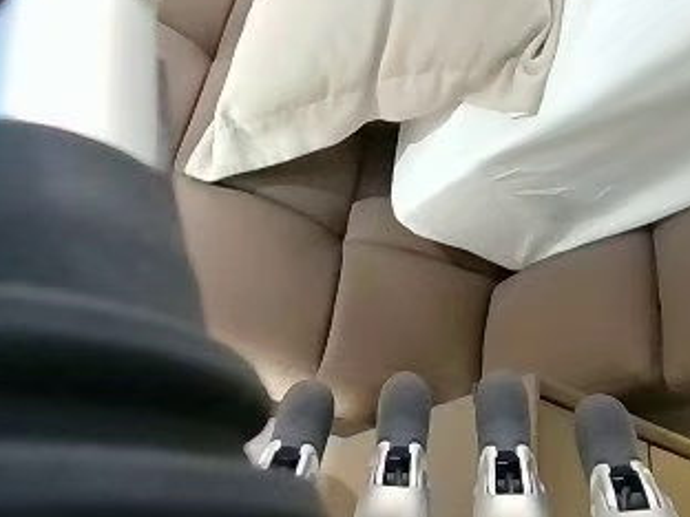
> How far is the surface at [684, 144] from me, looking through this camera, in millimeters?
583 mm
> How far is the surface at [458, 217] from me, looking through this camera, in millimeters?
740 mm
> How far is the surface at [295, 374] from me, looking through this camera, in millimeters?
737 mm
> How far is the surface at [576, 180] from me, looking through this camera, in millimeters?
650 mm
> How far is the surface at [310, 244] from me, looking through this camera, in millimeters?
790 mm
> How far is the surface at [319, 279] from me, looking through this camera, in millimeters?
777 mm
